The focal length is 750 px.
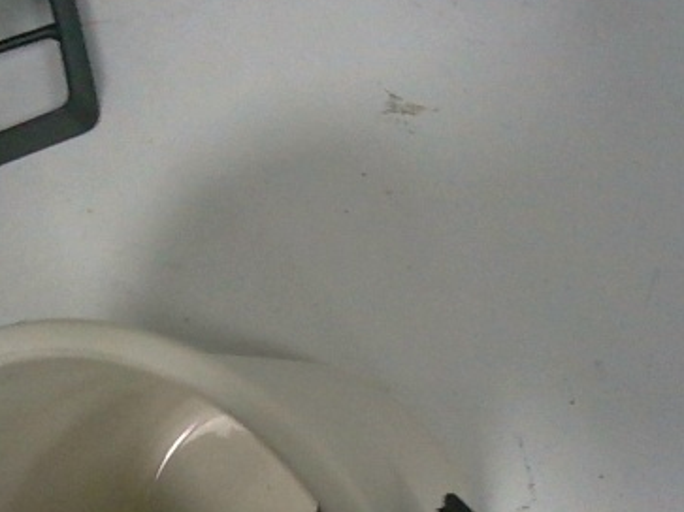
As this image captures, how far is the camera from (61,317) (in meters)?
0.192

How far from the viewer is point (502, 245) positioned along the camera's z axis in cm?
17.4

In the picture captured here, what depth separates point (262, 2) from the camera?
19.9 centimetres

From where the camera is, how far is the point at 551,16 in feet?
0.602

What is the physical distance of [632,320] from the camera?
16.6 cm

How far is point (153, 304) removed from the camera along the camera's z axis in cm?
18.8

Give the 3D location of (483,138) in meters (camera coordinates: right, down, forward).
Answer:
(0.033, -0.027, 0.180)

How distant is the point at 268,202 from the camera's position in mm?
188

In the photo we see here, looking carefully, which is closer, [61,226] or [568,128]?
[568,128]

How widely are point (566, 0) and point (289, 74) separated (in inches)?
2.64

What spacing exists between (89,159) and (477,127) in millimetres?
101

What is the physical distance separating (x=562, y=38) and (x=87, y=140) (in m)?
0.122

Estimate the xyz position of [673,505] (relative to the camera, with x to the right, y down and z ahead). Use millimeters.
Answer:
(70, 52, 156)

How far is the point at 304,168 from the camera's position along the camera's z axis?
0.188 m

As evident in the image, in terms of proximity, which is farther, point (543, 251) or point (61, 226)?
point (61, 226)

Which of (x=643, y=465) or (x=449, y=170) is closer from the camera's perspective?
(x=643, y=465)

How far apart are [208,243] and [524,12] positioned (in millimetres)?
93

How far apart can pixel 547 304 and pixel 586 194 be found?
0.085 ft

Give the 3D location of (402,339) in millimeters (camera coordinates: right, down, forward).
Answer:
(14, 20, 174)

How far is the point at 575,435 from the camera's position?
16.3 cm

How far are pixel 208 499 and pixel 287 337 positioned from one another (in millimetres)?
42
